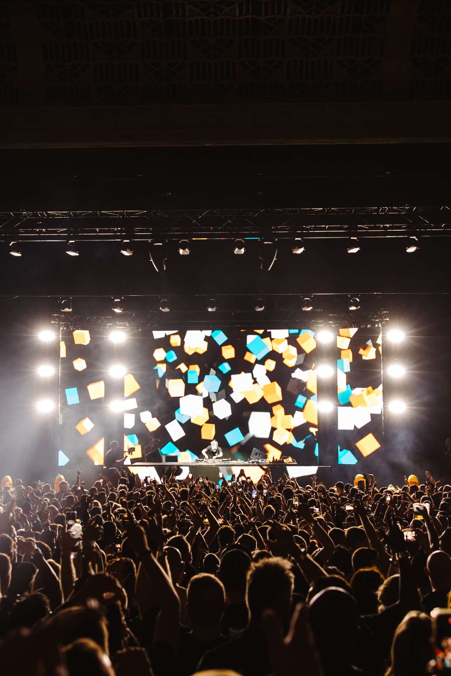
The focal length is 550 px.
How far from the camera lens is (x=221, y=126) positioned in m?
6.42

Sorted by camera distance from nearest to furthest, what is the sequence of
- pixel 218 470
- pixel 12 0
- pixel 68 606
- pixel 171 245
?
pixel 68 606, pixel 12 0, pixel 171 245, pixel 218 470

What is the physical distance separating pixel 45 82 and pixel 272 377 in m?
12.3

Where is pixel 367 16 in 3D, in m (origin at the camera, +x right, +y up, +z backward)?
(1.37, 3.10, -5.27)

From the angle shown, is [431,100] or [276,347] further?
[276,347]

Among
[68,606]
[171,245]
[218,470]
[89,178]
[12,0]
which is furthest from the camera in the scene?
[218,470]

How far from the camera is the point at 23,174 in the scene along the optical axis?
781cm

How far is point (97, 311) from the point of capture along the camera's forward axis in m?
15.0

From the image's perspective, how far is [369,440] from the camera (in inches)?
643

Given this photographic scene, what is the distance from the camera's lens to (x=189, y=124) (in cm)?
641

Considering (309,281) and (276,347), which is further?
(276,347)

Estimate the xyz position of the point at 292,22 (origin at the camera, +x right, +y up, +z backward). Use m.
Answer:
(0.66, 3.11, -5.38)

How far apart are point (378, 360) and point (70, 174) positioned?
11.8 metres

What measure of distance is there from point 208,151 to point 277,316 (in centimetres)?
804

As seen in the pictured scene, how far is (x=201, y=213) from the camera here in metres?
9.74

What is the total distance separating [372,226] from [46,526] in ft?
24.7

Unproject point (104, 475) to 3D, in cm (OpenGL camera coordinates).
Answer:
(-329, -373, -1484)

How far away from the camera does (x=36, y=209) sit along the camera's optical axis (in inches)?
336

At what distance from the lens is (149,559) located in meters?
2.23

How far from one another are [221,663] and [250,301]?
11.9 metres

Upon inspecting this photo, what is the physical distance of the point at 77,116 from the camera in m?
6.42

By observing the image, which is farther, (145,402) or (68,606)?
(145,402)

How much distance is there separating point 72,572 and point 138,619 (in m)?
0.40
